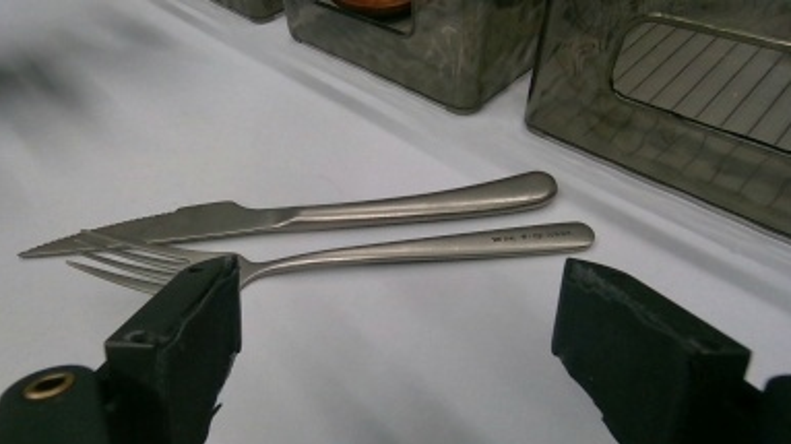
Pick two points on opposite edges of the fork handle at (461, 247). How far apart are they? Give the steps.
True span ≈ 13.0 cm
Endpoints: (253, 268), (594, 234)
Apparent span = √((594 − 253)² + (268 − 234)²) = 343 px
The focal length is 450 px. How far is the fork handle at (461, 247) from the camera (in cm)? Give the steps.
Depth = focal length × true span / apparent span = 450 × 13.0 / 343 = 17.1 cm
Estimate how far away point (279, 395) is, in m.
0.143
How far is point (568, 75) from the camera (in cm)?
18.0
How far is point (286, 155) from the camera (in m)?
0.221
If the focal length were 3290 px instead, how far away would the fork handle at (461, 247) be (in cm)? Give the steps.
Depth = focal length × true span / apparent span = 3290 × 13.0 / 343 = 124.7 cm
